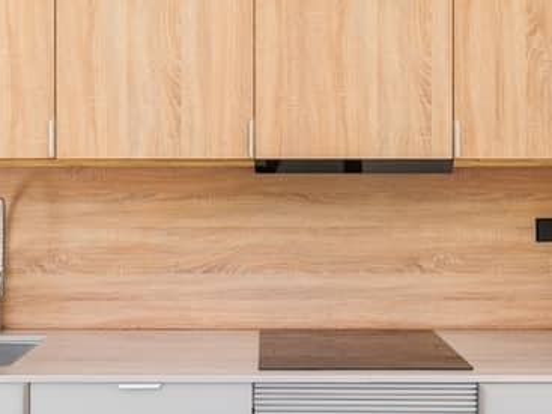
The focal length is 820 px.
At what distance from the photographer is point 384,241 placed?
274cm

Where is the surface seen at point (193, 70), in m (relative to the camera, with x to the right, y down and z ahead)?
(-0.24, -0.39, 2.34)

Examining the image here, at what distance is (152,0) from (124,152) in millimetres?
442

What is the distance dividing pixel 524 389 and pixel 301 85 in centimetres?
102

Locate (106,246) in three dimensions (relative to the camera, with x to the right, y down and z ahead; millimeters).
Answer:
(-572, 132, 2730)

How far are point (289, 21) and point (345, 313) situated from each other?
99cm

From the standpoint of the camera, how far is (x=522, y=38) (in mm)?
2359

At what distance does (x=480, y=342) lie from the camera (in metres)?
2.51

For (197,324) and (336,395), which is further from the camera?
(197,324)

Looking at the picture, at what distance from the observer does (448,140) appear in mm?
2357

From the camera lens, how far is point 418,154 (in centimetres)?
236

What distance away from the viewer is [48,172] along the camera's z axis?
8.97 feet

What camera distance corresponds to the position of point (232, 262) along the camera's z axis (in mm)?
2734

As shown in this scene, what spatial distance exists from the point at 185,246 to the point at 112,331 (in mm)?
373

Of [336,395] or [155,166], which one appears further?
[155,166]

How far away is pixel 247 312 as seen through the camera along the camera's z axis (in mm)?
2728

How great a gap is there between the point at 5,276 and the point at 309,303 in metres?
1.02

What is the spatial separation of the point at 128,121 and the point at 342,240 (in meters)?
0.84

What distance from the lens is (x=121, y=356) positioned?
229 centimetres

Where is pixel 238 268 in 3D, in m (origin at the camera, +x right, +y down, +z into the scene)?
(-0.13, 0.21, 2.73)
